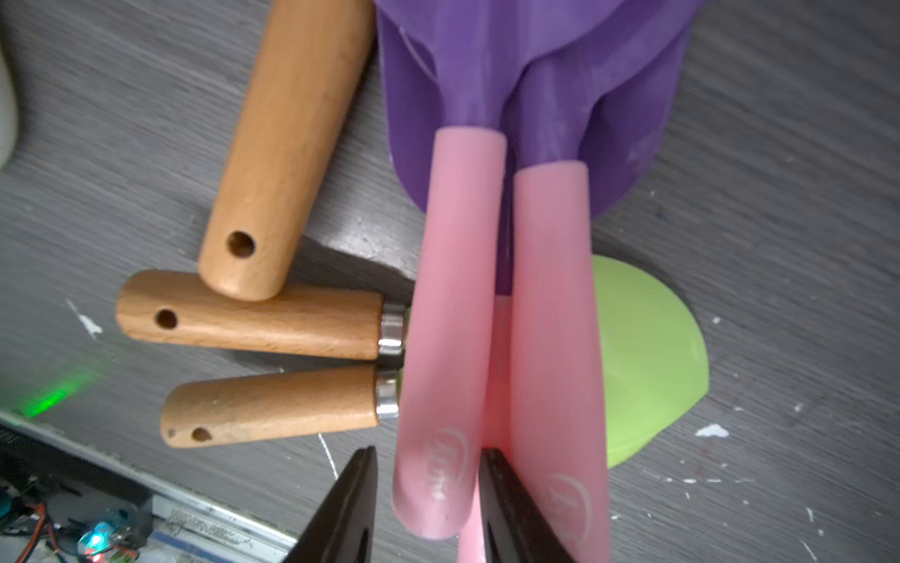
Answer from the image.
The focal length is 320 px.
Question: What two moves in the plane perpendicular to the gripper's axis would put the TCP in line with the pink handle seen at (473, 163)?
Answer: 0.3 inches to the right, 3.1 inches up

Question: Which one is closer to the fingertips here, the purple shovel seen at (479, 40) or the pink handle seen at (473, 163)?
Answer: the pink handle

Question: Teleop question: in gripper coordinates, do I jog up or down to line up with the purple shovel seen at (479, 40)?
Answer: up

